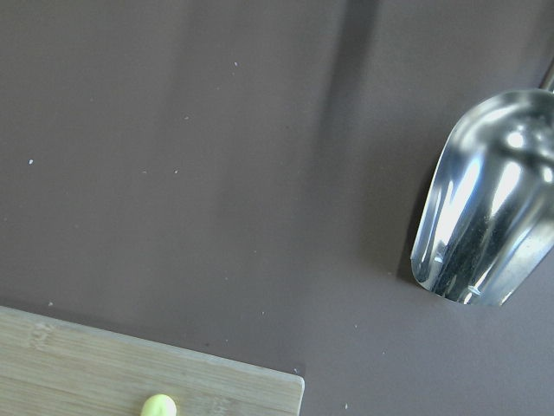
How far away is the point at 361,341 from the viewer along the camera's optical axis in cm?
28.8

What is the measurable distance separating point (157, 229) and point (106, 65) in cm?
13.8

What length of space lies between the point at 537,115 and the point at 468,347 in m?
0.166

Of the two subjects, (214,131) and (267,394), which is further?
(214,131)

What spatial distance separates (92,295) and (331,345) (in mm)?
181

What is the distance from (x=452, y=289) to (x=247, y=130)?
0.187 metres

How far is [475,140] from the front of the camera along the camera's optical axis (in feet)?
0.879

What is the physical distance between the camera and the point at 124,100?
1.032 feet

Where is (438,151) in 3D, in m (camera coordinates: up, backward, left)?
(0.042, -0.300, -0.120)

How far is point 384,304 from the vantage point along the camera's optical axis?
290mm

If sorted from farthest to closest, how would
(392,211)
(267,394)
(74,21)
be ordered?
(74,21), (392,211), (267,394)

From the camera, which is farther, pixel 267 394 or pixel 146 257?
pixel 146 257

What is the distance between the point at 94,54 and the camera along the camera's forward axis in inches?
12.60

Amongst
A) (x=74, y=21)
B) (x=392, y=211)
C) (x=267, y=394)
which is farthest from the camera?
(x=74, y=21)

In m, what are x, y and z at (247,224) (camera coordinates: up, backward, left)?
(-0.013, -0.300, 0.023)

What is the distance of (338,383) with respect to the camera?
0.285 meters

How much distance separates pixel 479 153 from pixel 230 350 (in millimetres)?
221

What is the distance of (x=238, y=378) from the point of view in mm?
273

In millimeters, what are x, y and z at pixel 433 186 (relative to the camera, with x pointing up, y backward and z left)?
(13, -265, -103)

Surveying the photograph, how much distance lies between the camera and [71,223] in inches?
12.03

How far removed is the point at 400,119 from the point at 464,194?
7.5cm

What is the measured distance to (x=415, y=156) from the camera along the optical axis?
0.301 m
